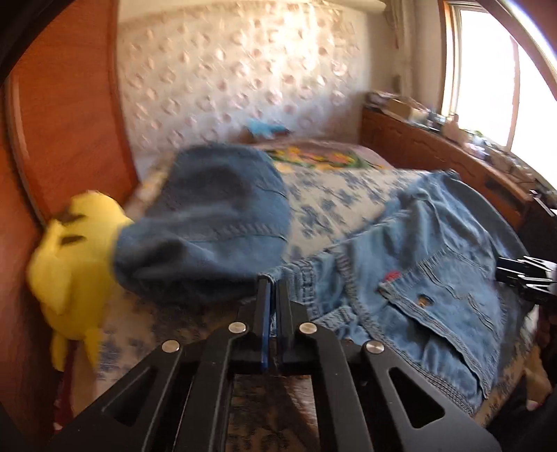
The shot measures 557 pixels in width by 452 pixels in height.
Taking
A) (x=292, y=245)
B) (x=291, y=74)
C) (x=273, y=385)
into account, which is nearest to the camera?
(x=273, y=385)

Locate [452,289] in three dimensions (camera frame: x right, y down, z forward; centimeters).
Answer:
(18.1, 5.6, 15.6)

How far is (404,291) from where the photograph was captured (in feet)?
0.518

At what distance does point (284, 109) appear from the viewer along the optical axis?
69.99 inches

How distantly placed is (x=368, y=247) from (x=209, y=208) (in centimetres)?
15.4

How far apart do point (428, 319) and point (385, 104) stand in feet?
7.050

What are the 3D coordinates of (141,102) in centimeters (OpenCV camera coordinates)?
(-117.4, -117.2, 138.6)

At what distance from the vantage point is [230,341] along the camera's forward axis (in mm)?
65

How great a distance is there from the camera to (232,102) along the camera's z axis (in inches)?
64.33

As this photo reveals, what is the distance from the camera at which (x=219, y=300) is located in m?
0.156

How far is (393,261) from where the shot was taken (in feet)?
0.603

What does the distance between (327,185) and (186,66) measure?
6.057 feet

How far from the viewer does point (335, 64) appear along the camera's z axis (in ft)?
4.925

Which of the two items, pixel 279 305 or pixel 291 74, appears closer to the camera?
pixel 279 305

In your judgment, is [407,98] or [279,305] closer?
[279,305]

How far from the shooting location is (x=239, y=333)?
0.225 ft

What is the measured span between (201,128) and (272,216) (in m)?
1.897
